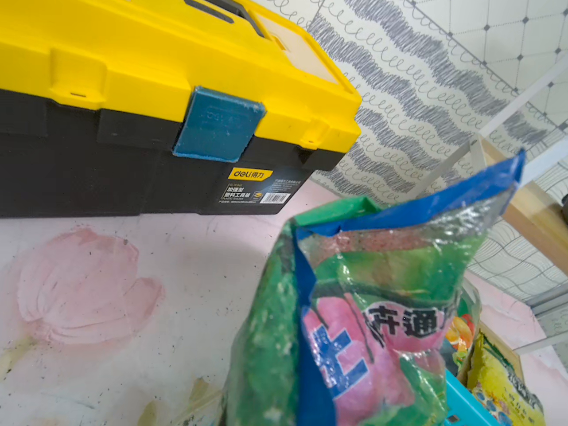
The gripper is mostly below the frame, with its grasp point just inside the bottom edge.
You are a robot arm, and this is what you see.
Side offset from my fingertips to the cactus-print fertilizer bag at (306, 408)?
1.3 cm right.
